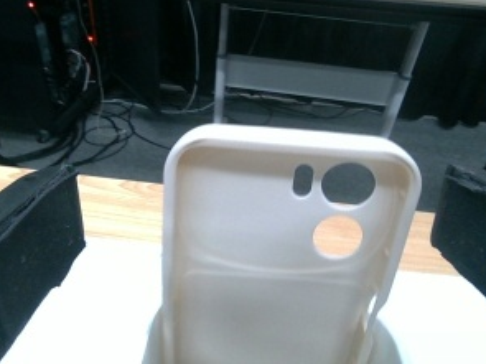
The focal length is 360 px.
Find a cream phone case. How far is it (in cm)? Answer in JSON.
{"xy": [274, 247], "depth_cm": 13.3}
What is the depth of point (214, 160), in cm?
11.9
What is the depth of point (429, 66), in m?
1.824
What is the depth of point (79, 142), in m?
1.648
